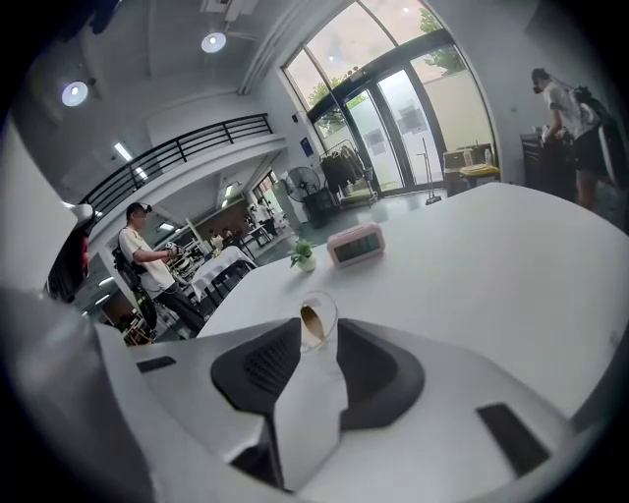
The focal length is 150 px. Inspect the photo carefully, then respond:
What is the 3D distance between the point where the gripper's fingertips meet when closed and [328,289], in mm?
214

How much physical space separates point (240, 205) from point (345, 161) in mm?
4568

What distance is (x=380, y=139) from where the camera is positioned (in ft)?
8.287

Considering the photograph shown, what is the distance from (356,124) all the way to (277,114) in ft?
7.786

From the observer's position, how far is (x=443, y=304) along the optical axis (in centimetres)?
16.3

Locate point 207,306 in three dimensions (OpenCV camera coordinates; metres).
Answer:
(-2.172, 1.141, 2.343)

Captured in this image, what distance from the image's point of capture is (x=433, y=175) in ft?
7.469

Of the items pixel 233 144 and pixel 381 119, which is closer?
pixel 381 119

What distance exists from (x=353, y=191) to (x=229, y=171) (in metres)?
3.731

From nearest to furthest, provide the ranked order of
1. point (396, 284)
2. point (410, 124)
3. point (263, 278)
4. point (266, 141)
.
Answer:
point (396, 284) → point (263, 278) → point (410, 124) → point (266, 141)

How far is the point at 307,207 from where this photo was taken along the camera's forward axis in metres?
4.210

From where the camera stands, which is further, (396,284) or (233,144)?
(233,144)

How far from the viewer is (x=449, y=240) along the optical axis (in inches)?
10.04

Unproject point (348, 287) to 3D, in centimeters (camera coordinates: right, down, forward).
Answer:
(5.9, 8.2, 29.3)

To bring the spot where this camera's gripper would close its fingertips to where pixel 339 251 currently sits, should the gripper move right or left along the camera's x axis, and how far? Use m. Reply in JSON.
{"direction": "right", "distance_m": 0.053}

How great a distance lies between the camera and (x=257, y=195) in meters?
5.462

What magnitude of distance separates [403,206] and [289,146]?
11.791 ft

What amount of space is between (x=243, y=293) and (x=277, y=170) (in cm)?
545.8

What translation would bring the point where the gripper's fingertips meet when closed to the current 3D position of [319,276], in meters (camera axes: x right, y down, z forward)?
(0.007, 0.022, 0.266)

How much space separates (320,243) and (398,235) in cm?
240.3

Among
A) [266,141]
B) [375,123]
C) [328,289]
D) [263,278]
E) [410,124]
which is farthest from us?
[266,141]

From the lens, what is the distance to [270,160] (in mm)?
4626

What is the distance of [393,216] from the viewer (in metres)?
2.278

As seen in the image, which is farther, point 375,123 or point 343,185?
point 343,185

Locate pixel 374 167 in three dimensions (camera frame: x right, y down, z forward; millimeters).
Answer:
(1263, -1835, 3028)

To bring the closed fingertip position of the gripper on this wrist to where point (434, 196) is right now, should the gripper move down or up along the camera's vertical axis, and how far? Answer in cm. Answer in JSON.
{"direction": "up", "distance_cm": 78.5}

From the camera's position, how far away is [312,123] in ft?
10.320
